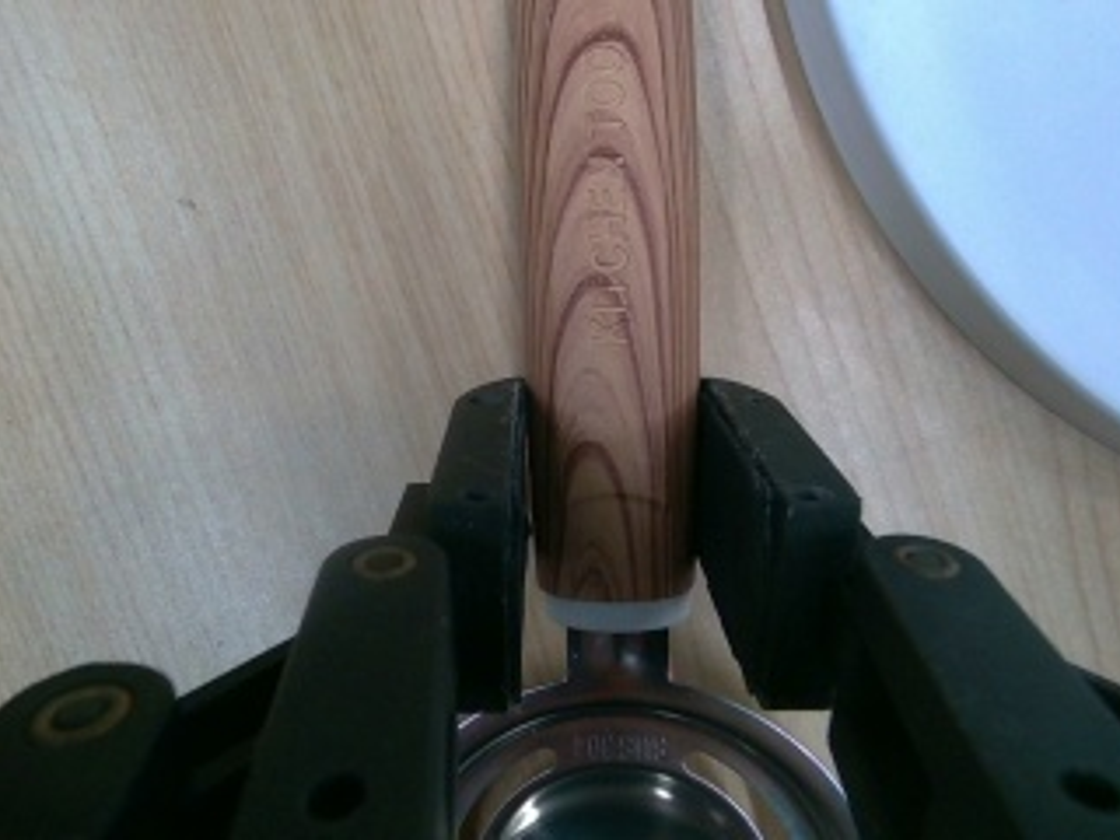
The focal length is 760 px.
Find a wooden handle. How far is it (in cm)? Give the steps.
Position in the image: (603, 47)
Opposite edges: (528, 302), (693, 298)
Size in the image = sqrt((693 - 528)**2 + (302 - 298)**2) = 165 px
True size ~ 2.2 cm
Depth = focal length * true size / size in the image = 760 * 2.2 / 165 = 10.1 cm
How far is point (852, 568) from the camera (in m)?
0.072
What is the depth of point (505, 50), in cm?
10.6
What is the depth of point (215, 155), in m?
0.108
